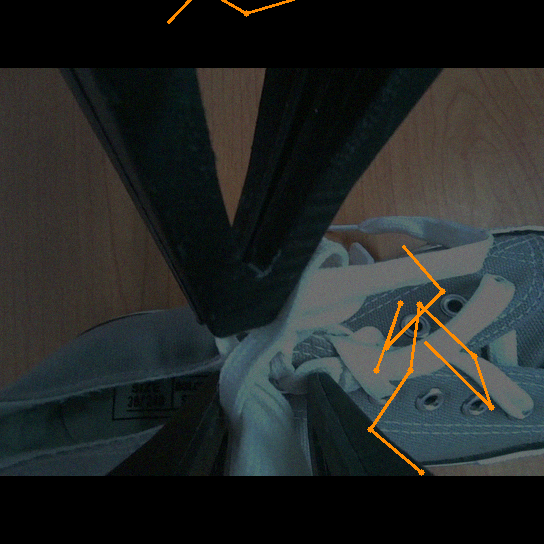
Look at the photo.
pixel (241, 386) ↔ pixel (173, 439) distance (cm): 2.3
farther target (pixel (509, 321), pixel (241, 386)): pixel (509, 321)
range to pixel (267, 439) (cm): 8.1
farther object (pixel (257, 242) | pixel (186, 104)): pixel (257, 242)
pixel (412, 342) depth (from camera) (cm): 11.5
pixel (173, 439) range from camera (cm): 6.0
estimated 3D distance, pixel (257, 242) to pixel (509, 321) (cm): 9.8
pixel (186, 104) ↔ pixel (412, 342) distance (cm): 10.7
